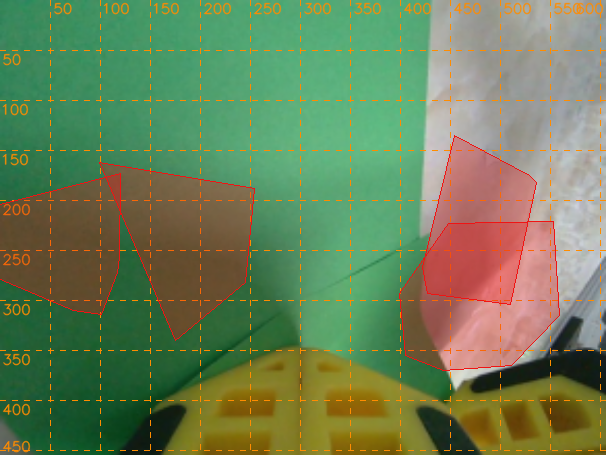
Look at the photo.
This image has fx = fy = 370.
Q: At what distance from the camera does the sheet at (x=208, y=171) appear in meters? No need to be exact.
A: Along the camera's viewing axis, the sheet at (x=208, y=171) is 0.06m out.
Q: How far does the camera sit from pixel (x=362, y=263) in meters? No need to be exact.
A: In this image, the depth of pixel (x=362, y=263) is roughly 0.10m.
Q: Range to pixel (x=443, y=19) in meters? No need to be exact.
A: The estimated depth of pixel (x=443, y=19) from the camera is 0.10m.
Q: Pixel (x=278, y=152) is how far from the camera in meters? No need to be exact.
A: The photo places pixel (x=278, y=152) at a depth of 0.07m.
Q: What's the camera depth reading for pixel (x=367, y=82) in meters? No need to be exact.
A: The distance from the camera to pixel (x=367, y=82) is 0.08m.
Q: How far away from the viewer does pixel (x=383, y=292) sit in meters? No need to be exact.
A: The camera depth at pixel (x=383, y=292) is 0.11m.
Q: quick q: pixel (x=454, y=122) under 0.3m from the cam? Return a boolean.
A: true
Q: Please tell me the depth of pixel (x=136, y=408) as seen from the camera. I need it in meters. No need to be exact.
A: Pixel (x=136, y=408) appears at a camera distance of 0.07m.
